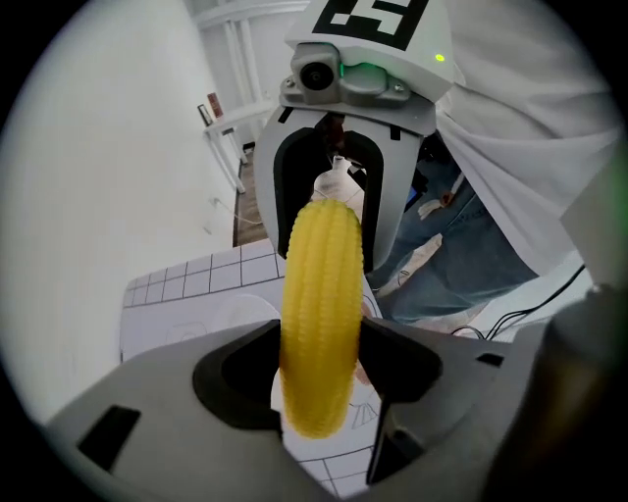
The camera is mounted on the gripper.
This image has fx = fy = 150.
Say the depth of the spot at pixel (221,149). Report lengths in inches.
Roughly 39.3 in.
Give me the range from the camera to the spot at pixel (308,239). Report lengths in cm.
Roughly 8.1 cm.
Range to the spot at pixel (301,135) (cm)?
Roughly 8.1 cm.
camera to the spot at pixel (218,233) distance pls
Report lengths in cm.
Roughly 85.2 cm.
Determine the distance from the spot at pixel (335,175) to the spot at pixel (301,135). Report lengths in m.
Roughly 1.531 m.
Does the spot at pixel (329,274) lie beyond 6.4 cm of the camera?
Yes.
